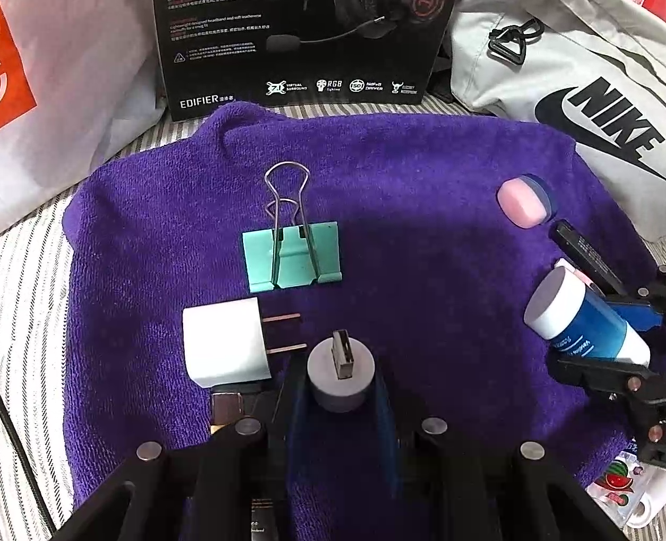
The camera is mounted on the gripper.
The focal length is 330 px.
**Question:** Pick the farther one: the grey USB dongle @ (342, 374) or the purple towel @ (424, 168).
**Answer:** The purple towel

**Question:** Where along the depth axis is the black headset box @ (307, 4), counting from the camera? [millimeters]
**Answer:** About 159mm

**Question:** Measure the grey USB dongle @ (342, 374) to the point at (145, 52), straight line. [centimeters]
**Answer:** About 23.0cm

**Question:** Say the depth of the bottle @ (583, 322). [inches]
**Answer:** About 4.6in

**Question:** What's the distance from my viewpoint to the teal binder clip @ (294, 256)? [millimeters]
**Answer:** About 139mm

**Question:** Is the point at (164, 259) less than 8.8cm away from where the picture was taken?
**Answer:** No

